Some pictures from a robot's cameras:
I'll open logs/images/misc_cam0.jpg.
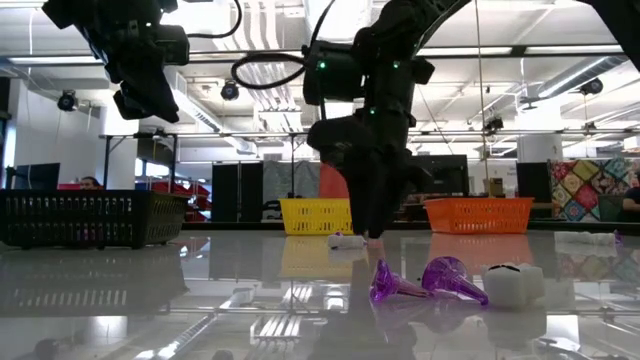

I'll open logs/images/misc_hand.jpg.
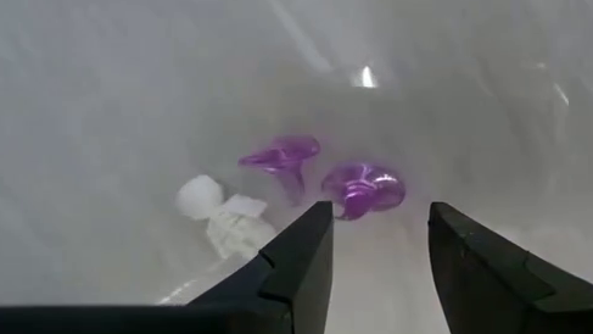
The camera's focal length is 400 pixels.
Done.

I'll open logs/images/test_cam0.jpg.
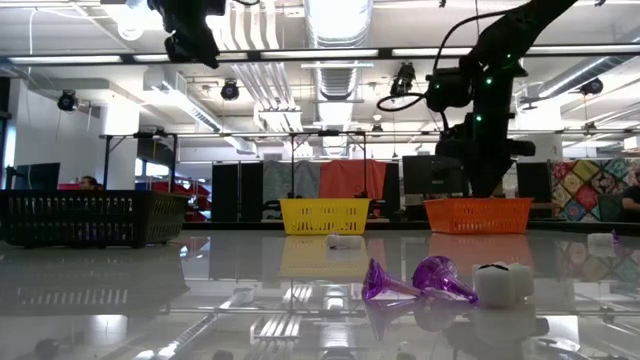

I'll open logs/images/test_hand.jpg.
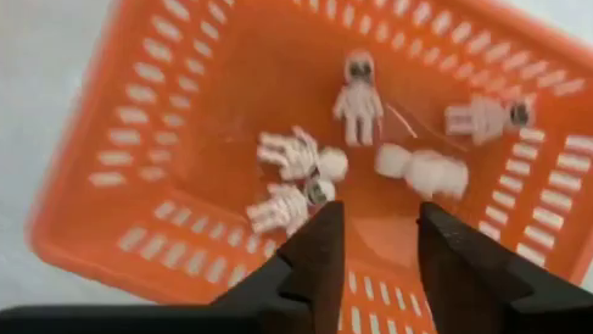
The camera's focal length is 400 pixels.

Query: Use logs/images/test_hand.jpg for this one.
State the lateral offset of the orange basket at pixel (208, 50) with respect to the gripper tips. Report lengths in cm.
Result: 6.4 cm to the left
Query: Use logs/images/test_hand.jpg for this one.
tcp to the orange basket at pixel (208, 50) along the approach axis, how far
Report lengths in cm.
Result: ~5.5 cm
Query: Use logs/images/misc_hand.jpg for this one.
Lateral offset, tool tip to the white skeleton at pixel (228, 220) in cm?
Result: 4.9 cm to the left
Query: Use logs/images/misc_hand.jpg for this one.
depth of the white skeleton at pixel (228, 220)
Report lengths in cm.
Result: ~12.1 cm
